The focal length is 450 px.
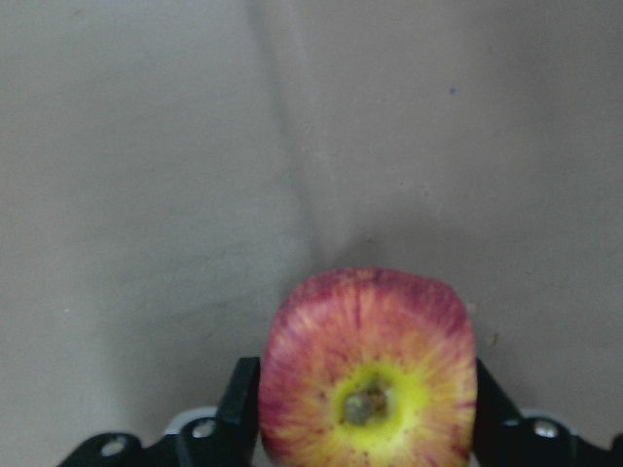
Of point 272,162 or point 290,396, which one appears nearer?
point 290,396

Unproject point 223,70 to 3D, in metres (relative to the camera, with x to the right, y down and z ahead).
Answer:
(-0.034, -0.060, 0.165)

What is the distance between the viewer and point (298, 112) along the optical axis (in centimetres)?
16.3

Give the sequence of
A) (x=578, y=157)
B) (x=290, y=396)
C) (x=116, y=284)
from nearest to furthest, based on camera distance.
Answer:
(x=290, y=396) < (x=578, y=157) < (x=116, y=284)

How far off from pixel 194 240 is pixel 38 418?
9.7cm

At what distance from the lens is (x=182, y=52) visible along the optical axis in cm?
16.7

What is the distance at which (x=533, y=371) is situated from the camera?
0.156m

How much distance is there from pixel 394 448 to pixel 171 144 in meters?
0.127

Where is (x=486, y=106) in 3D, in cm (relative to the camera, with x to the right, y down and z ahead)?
(5.9, -4.4, 15.5)

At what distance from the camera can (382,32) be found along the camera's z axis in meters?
0.159

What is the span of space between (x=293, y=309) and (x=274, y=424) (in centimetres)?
3.0

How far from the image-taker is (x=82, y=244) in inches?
6.84

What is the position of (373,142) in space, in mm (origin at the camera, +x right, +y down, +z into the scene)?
(20, -32, 160)

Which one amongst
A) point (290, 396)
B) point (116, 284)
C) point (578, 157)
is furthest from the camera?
point (116, 284)

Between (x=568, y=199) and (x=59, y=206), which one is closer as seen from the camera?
(x=568, y=199)

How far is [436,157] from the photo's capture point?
0.517 feet

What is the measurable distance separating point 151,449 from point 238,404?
0.024 meters

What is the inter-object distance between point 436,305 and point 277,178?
75 millimetres

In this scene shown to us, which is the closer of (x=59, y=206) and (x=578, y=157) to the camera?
(x=578, y=157)

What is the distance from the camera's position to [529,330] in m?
0.156

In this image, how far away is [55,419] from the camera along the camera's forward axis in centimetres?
17.7

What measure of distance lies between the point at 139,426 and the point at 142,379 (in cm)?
1.8

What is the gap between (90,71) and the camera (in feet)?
0.561
